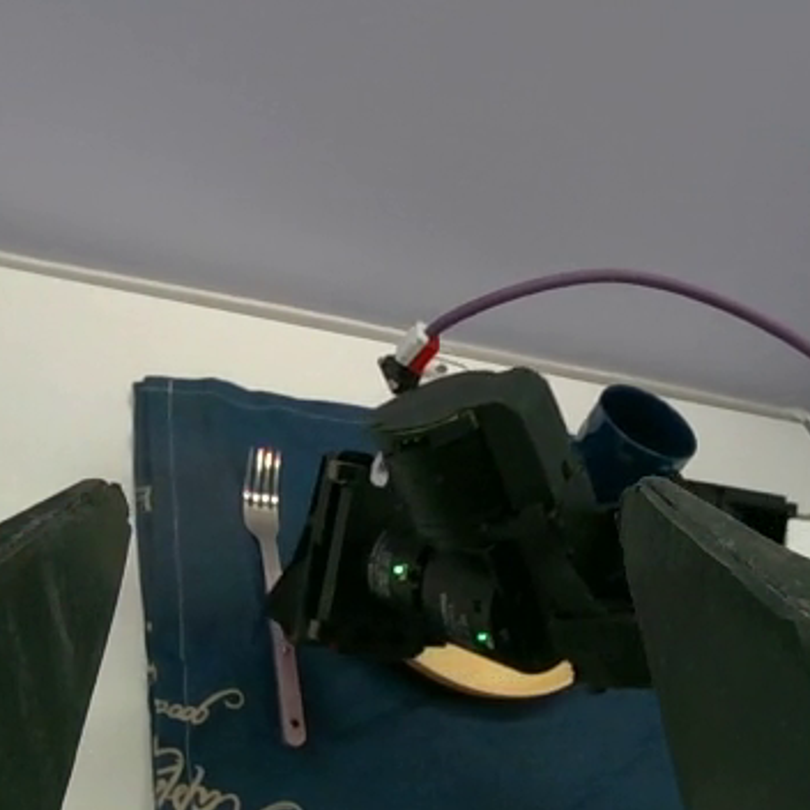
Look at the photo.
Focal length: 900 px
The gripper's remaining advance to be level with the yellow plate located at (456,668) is 13.8 cm.
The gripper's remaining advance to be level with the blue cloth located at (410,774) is 6.8 cm.
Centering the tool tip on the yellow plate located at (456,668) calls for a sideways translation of 3.6 cm right.
